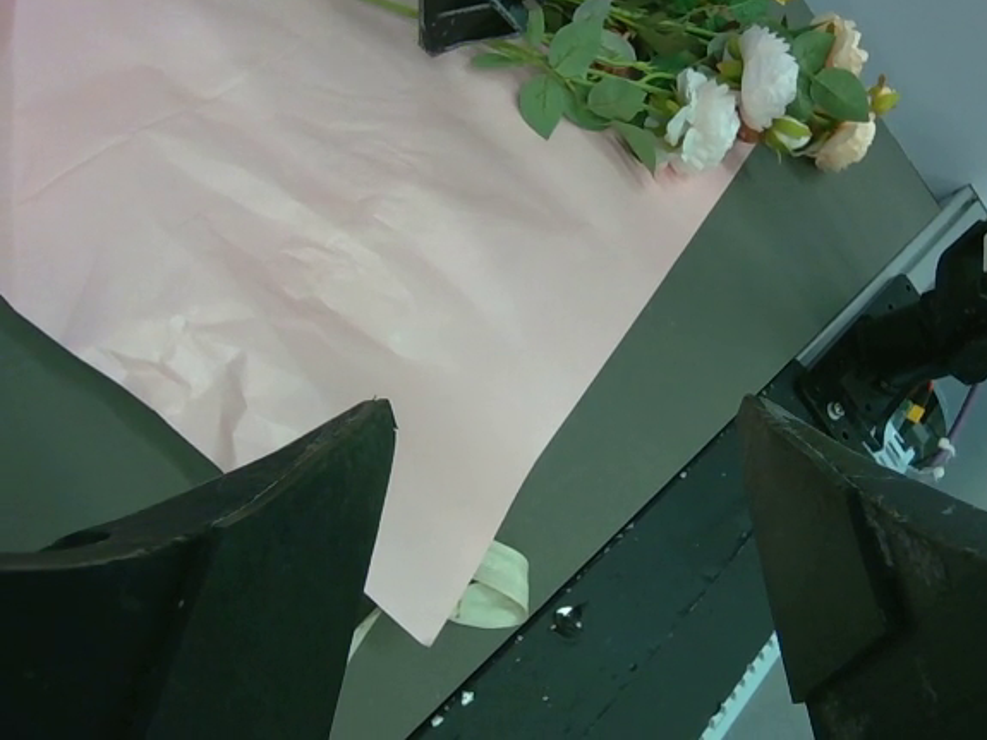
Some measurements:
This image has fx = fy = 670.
how far the stem at (371, 0) from gripper fingers
Round it.
=> 38 cm
How far past the fingertips, in the pointing direction, is the pink paper at (280, 217)? Round it.
=> 19 cm
left/right distance from the fingertips to the pink paper at (280, 217)
Round it.
=> left by 15 cm
